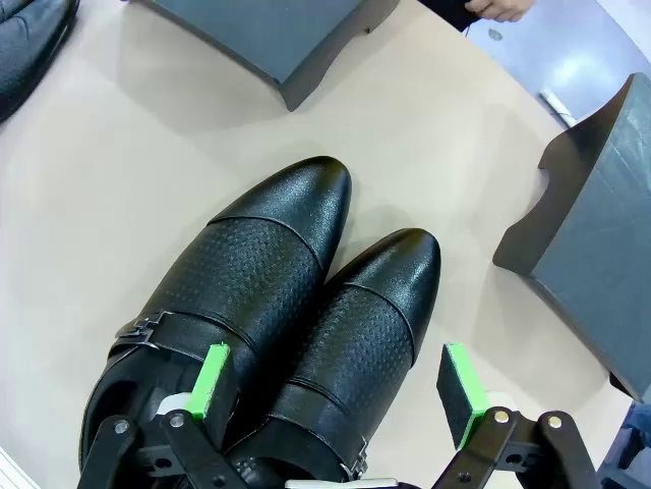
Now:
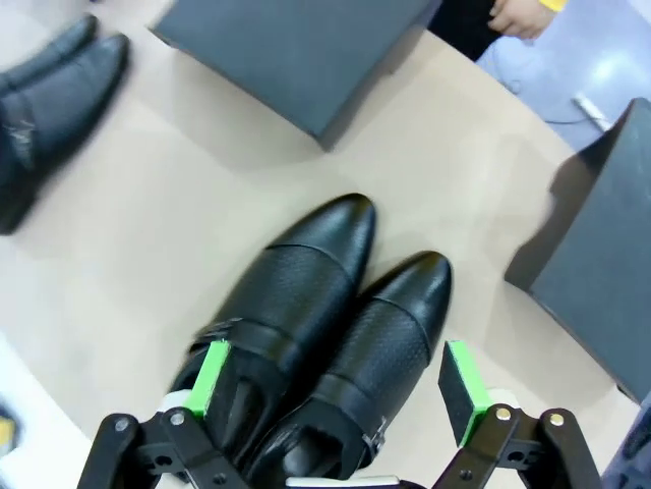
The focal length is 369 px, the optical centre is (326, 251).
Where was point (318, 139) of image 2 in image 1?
[281, 88]
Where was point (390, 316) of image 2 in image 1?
[367, 307]
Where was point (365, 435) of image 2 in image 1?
[344, 463]
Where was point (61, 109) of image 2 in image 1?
out of view
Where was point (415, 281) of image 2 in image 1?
[397, 264]
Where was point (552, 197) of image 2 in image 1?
[544, 175]
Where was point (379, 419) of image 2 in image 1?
[359, 439]
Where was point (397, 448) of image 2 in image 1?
[374, 464]
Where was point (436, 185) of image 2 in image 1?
[417, 156]
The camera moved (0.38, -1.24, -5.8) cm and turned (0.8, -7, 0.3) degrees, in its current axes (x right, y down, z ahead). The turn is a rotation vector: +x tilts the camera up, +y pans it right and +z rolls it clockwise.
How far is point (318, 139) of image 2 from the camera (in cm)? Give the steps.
Same point in image 1: (281, 88)
Lens distortion: too large to triangulate
Depth ≈ 28.7 cm
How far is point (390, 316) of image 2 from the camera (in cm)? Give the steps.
Same point in image 1: (367, 307)
Lens distortion: small
Without the rotation = (367, 307) rotated by (-0.8, 7, -0.3) degrees = (414, 313)
Disparity in x = 414 - 390 = 24 px
Pixels from centre = 414 - 326 = 88 px
Depth = (focal length × move right - pixels from centre × move ahead) / disparity = (369 × 0.38 - 88 × (-5.8)) / 24 = (140.22 - (-510.4)) / 24 = 650.62 / 24 = 27.1 cm
